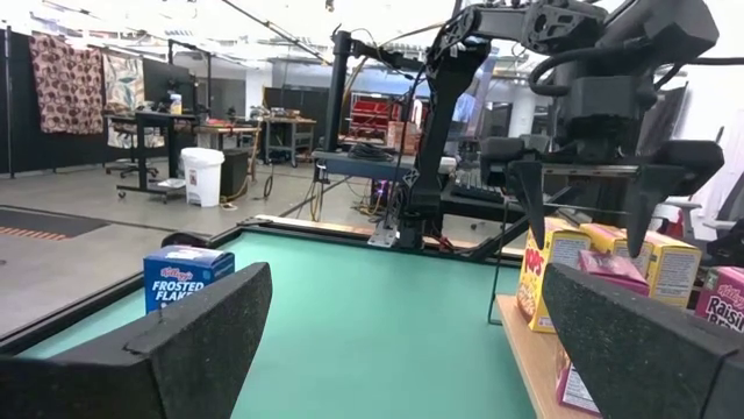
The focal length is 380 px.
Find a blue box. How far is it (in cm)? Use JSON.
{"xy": [184, 268], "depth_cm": 35.7}
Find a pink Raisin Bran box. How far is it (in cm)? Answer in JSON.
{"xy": [724, 286], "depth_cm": 32.9}
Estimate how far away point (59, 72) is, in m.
4.697
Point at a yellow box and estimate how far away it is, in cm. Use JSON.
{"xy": [608, 238], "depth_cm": 40.2}
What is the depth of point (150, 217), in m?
3.871
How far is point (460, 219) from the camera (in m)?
1.103
